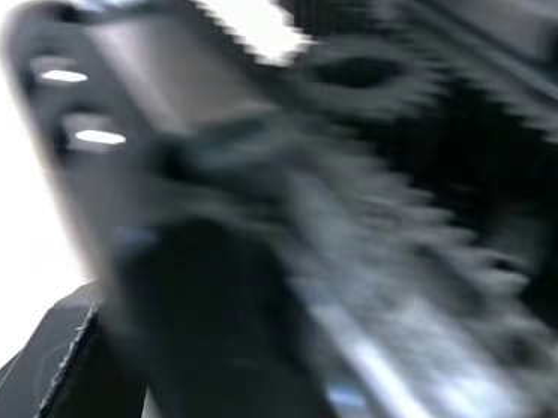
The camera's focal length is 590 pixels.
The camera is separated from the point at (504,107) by 6.8 cm.
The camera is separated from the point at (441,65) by 7.3 cm.
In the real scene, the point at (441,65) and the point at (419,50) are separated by 0.4 cm, point to point.
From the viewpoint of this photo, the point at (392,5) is 8.2 cm away.
